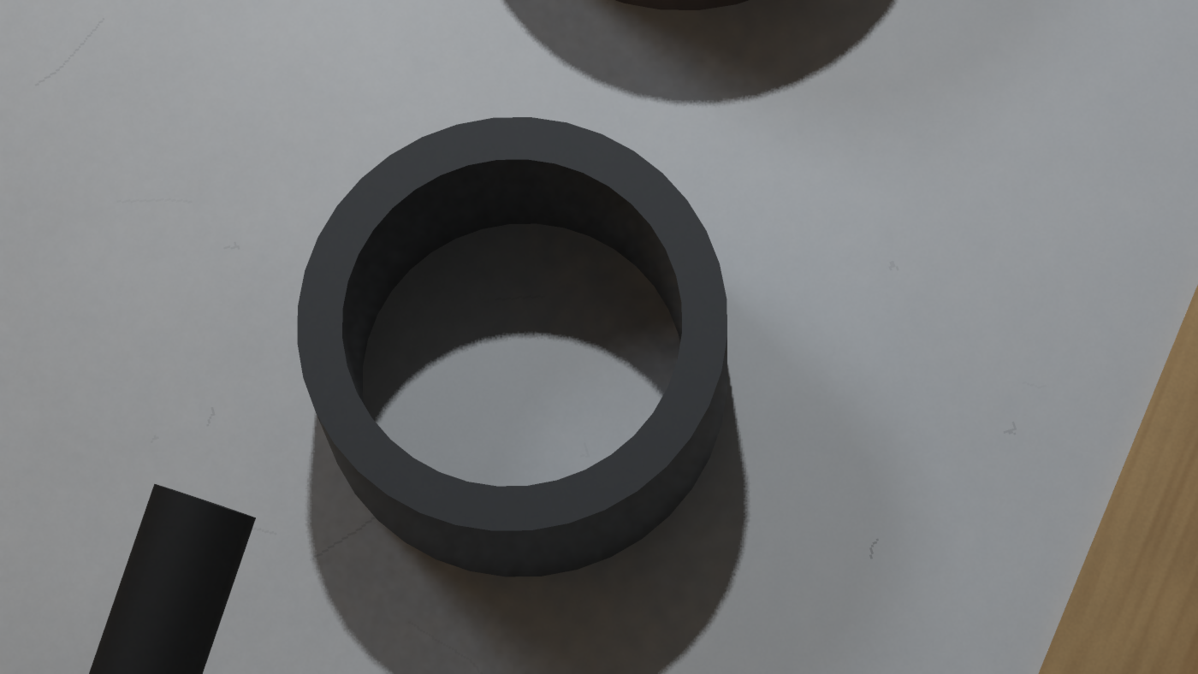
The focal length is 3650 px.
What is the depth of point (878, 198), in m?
0.87
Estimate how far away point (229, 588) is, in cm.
73.1
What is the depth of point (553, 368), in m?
0.86
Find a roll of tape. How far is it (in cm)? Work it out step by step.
Pixel: (460, 203)
Endpoints: (512, 117), (512, 576)
Size in pixels = 576 - 117 = 459 px
True size ≈ 10.5 cm
Distance from the camera = focal length · true size / size in pixels = 3650 · 10.5 / 459 = 83.5 cm
